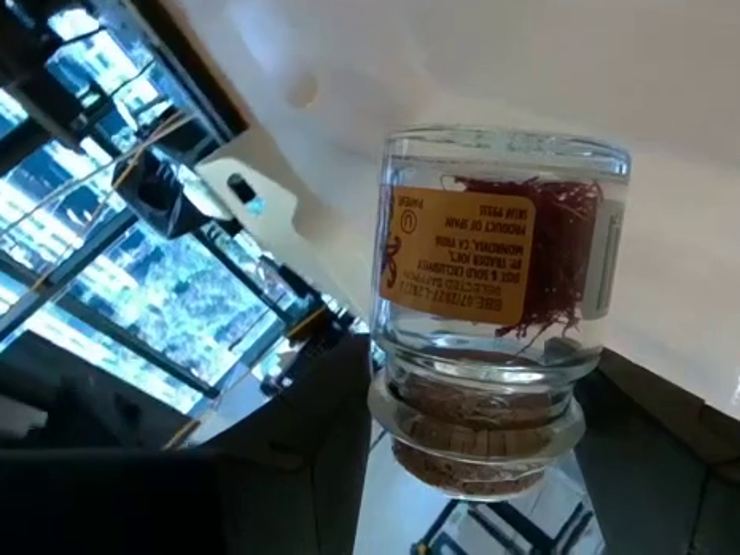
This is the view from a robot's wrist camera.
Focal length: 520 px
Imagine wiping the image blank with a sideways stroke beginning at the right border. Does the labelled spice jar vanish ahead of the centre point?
Yes
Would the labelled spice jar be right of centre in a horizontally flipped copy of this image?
No
